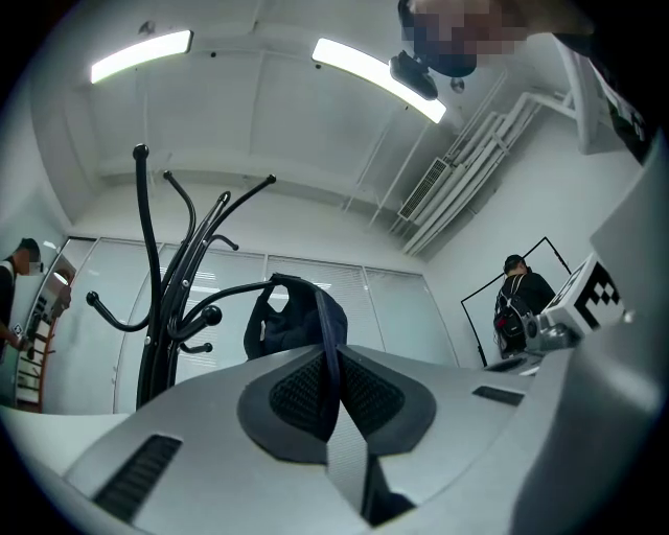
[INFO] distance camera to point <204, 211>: 1.439 meters.
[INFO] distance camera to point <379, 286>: 1.773 meters.
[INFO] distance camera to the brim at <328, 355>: 0.098 meters.
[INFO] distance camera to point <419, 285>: 2.070 meters.
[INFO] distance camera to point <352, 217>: 2.360 meters.
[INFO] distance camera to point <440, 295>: 2.066 meters.
